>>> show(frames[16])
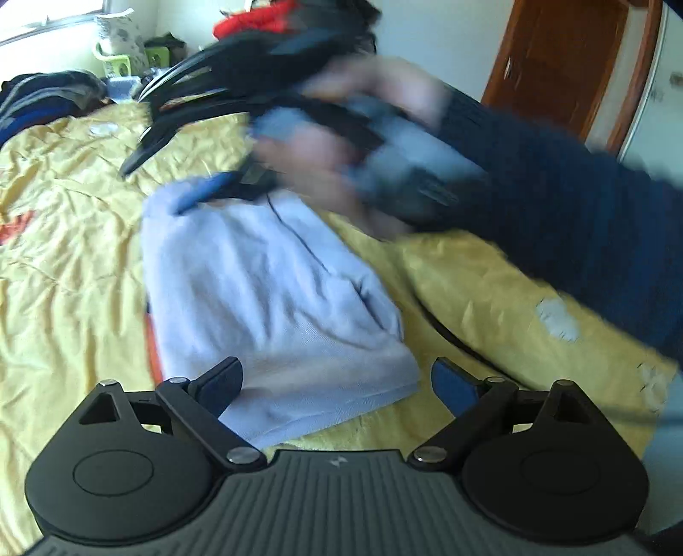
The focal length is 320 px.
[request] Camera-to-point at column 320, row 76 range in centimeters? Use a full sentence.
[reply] The distance from the camera to the point at column 320, row 76 is 14.5 cm.
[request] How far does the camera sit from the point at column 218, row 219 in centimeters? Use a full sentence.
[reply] Relative to the camera, the point at column 218, row 219 sits at a depth of 25.7 cm.
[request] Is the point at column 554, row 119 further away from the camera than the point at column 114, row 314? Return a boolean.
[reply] true
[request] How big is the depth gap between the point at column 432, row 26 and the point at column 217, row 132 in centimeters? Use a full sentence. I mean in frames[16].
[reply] The distance from the camera to the point at column 432, row 26 minus the distance to the point at column 217, row 132 comes out to 99.3 cm.
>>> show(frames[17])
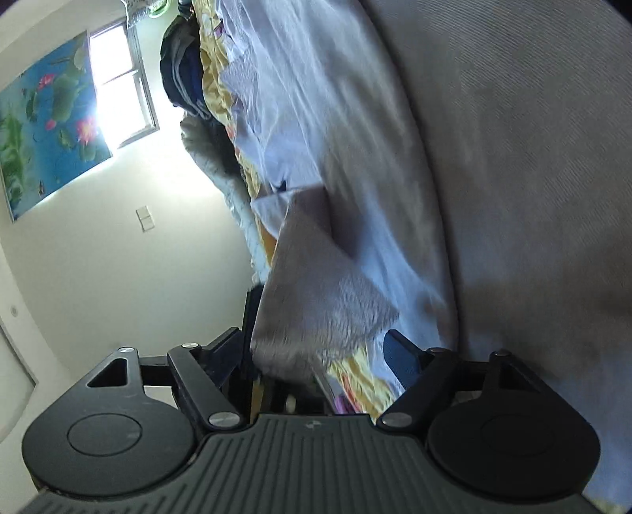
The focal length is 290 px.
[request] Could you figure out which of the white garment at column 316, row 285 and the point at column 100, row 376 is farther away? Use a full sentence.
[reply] Of the white garment at column 316, row 285 and the point at column 100, row 376, the one with the larger depth is the white garment at column 316, row 285.
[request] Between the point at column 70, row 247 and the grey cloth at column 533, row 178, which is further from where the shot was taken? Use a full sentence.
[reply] Looking at the grey cloth at column 533, row 178 and the point at column 70, row 247, the one further back is the point at column 70, row 247.
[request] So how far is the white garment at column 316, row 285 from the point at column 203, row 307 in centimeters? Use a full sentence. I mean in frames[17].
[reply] Between the white garment at column 316, row 285 and the point at column 203, row 307, the distance is 219.9 cm.
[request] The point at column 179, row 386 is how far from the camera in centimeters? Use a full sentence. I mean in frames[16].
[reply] The estimated depth of the point at column 179, row 386 from the camera is 9.4 cm.
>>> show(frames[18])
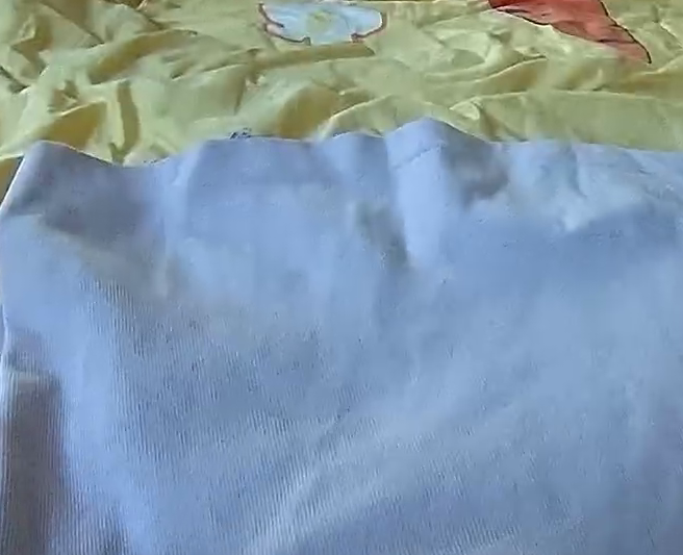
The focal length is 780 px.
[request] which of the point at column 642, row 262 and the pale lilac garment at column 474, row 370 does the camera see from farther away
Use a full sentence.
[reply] Between the point at column 642, row 262 and the pale lilac garment at column 474, row 370, the more distant from the lens is the point at column 642, row 262.
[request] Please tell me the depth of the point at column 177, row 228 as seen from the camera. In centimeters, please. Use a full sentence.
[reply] In camera coordinates, the point at column 177, row 228 has a depth of 23.9 cm.
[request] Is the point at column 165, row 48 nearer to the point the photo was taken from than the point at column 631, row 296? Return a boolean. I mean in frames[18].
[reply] false
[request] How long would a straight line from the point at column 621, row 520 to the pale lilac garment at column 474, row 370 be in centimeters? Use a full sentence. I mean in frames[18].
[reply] The actual distance between the point at column 621, row 520 and the pale lilac garment at column 474, row 370 is close to 5.5 cm.
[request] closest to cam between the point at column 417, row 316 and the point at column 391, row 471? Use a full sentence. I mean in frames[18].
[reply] When the point at column 417, row 316 and the point at column 391, row 471 are compared by distance to the camera, the closer is the point at column 391, row 471.
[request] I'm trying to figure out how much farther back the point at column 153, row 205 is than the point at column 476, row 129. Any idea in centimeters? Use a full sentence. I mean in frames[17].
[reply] Depth-wise, the point at column 153, row 205 exceeds the point at column 476, row 129 by 176.3 cm.
